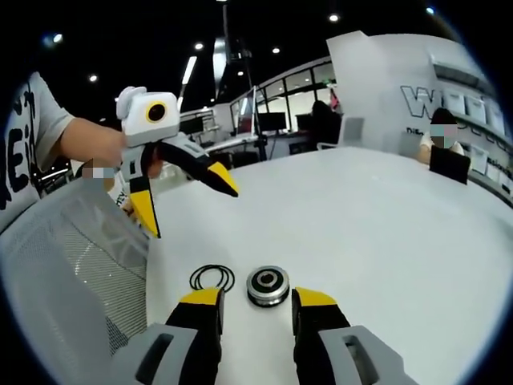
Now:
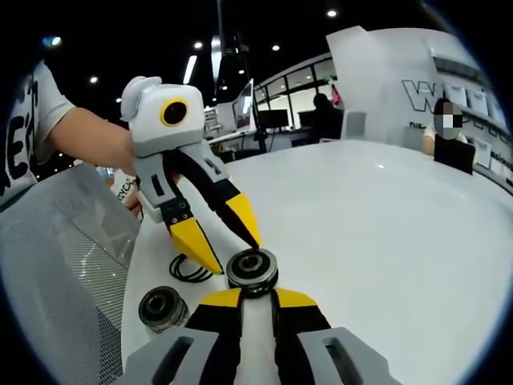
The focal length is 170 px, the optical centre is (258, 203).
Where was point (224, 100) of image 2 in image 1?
[222, 101]
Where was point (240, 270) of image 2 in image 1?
[258, 285]
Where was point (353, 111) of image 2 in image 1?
[352, 116]
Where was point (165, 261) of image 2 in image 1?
[181, 273]
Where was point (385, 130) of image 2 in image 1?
[382, 135]
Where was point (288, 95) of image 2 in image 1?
[286, 97]
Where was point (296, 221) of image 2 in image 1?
[301, 236]
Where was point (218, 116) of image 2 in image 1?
[216, 117]
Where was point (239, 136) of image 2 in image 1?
[240, 144]
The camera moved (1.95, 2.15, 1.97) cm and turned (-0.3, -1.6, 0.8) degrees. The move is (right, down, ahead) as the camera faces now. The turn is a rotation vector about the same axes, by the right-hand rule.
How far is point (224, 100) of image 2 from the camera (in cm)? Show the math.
In image 1: (222, 101)
Lens distortion: too large to triangulate
Depth by eye ≈ 431.6 cm
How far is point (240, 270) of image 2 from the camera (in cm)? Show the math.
In image 1: (258, 285)
Lens distortion: too large to triangulate
Depth by eye ≈ 12.4 cm
